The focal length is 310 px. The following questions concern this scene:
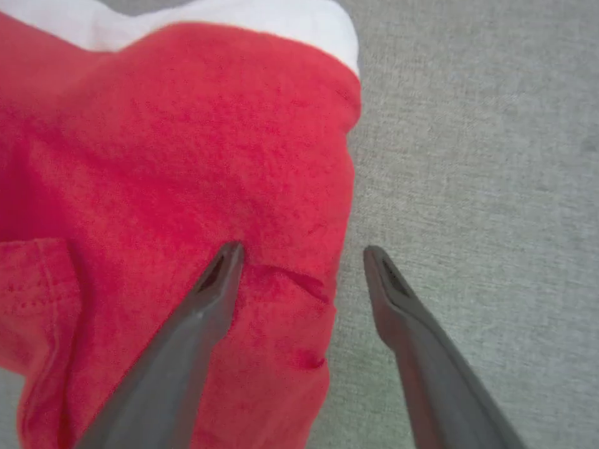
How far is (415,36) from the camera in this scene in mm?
136

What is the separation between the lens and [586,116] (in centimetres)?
12.6

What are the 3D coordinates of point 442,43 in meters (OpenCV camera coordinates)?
(0.063, -0.080, 0.135)

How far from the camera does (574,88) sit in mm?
129

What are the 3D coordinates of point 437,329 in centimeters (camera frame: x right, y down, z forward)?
(3.2, 2.4, 7.2)

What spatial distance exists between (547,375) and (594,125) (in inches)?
4.02

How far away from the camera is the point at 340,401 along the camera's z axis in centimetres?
11.3

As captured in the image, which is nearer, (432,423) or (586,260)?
(432,423)

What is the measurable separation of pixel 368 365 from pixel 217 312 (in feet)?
0.216

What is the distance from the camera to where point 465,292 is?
0.116 metres

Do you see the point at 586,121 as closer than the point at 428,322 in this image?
No

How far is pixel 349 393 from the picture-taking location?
0.113 meters

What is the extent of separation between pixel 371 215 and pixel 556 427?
0.100 meters

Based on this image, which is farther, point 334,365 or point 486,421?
point 334,365

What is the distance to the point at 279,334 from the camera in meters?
0.097

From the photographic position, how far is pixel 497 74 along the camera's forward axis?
131 mm

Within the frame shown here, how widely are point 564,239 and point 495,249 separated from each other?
0.089ft

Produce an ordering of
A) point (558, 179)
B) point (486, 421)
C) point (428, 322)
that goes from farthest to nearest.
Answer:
point (558, 179)
point (428, 322)
point (486, 421)

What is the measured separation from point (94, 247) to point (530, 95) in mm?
180

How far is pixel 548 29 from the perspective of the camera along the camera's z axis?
13.6cm

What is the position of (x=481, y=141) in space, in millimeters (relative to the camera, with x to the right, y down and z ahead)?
(73, -33, 125)

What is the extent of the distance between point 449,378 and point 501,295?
0.069 metres

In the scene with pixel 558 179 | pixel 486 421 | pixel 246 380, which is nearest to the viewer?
pixel 486 421
